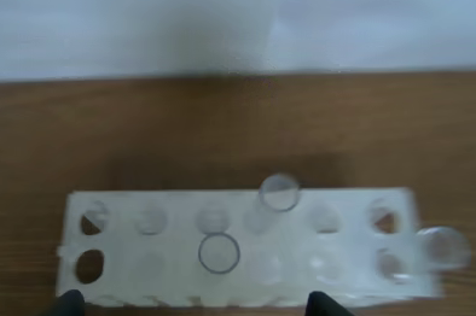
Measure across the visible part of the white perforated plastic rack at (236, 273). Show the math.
Actual size ~ 6.2 cm
Edges: (263, 182), (263, 305)
Size in the image = 305 - 182 = 123 px
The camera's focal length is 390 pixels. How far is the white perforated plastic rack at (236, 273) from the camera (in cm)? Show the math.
Distance from the camera = focal length * actual size / size in the image = 390 * 6.2 / 123 = 19.7 cm
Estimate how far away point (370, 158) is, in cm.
31.1
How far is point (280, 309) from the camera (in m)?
0.269
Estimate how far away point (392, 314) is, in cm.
26.5
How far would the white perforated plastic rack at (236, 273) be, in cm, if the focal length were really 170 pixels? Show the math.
Distance from the camera = focal length * actual size / size in the image = 170 * 6.2 / 123 = 8.6 cm
